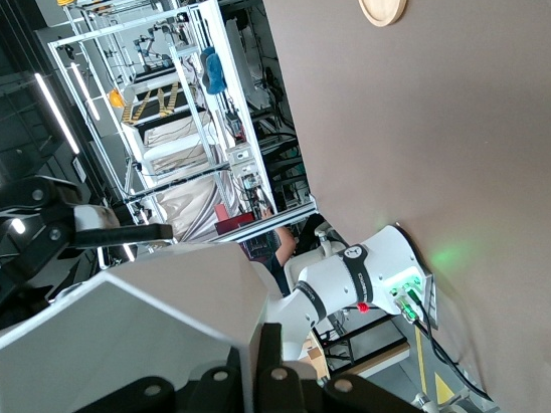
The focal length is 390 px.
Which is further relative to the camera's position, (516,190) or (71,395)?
(516,190)

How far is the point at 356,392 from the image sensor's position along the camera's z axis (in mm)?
106

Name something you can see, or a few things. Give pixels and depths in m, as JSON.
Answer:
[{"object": "cup", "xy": [133, 332], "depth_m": 0.163}]

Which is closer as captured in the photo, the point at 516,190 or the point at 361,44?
the point at 516,190

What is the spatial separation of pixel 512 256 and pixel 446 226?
0.149 metres

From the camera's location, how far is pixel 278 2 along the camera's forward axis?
114.4 centimetres

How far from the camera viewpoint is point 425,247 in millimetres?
789

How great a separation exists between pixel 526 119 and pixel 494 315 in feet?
1.160

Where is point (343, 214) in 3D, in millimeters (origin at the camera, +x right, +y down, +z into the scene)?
(220, 26, 1259)

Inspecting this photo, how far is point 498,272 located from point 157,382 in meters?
0.606

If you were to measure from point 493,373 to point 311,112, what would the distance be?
32.81 inches

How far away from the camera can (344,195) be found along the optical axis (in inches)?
46.34

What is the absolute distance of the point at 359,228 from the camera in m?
1.150

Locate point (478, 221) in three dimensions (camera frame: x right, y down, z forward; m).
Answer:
(0.311, 0.023, 0.588)

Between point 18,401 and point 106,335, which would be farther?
point 106,335

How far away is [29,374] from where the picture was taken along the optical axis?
135mm

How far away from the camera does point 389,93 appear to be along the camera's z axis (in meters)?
0.711

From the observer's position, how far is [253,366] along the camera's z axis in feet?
0.437
